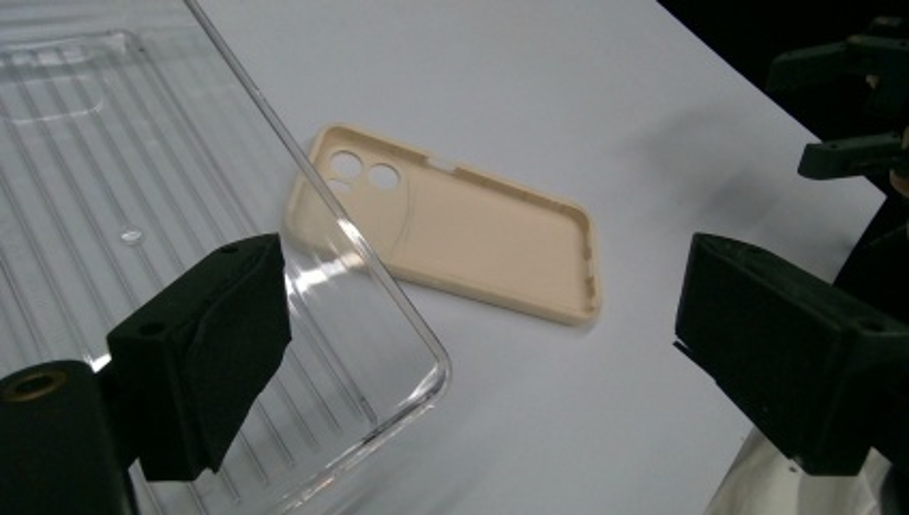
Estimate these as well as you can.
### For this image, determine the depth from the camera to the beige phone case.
259 millimeters

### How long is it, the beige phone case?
159 millimeters

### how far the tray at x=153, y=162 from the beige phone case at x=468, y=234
157 millimeters

